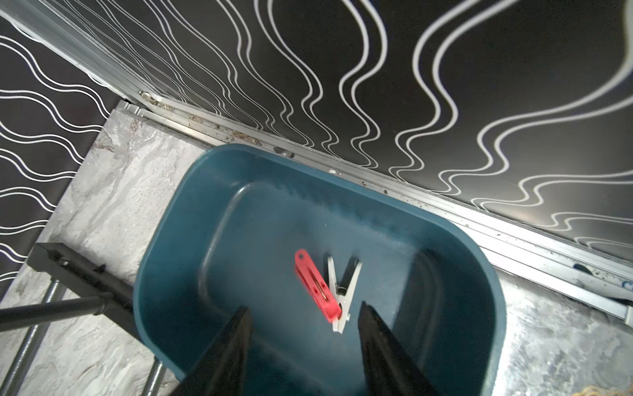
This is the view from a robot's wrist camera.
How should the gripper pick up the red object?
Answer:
Grip it gently across its narrow sides.
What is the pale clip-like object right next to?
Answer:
It is right next to the red clothespin.
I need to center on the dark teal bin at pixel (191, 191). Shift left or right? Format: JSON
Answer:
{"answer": "left"}
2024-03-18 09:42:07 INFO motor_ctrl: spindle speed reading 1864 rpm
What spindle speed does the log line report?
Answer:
The log line reports a spindle speed of 1864 rpm.
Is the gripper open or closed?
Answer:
The gripper is open, with a gap between its two dark fingers.
